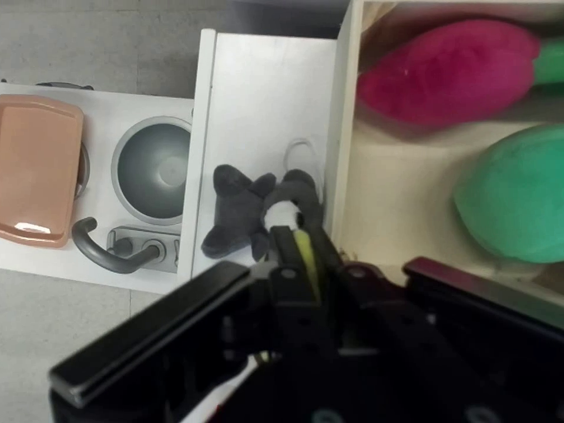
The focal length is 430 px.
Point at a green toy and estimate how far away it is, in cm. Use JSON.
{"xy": [527, 197], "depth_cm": 17.4}
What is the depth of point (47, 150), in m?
0.64
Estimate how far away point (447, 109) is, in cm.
19.0
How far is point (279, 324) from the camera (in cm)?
9.7
